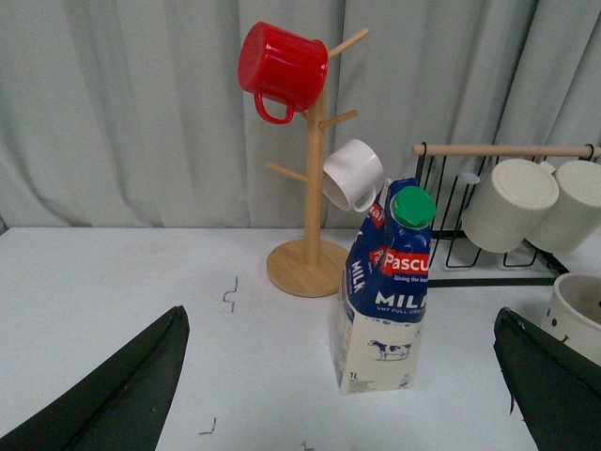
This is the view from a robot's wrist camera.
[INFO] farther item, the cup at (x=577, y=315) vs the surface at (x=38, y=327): the surface at (x=38, y=327)
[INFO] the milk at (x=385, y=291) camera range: 29 cm
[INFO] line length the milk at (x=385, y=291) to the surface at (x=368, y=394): 14 cm
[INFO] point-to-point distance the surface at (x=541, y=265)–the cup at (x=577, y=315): 24 cm
